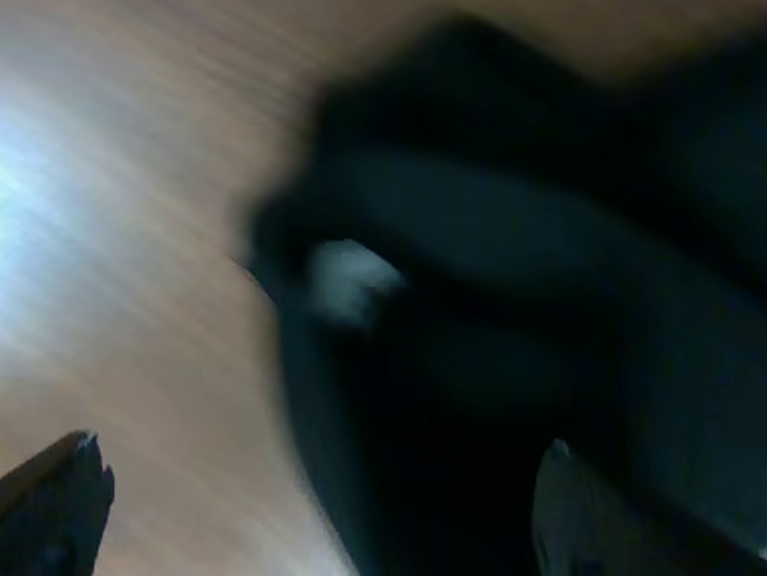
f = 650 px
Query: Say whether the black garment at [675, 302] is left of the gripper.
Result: No.
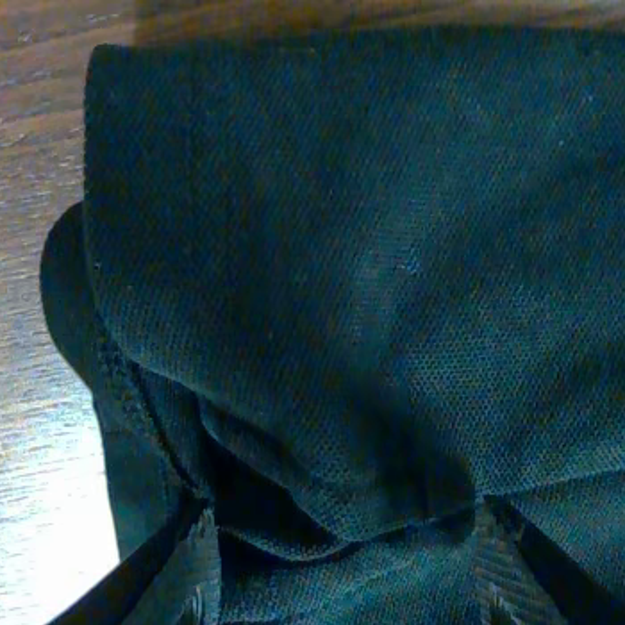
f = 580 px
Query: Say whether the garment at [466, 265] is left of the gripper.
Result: No.
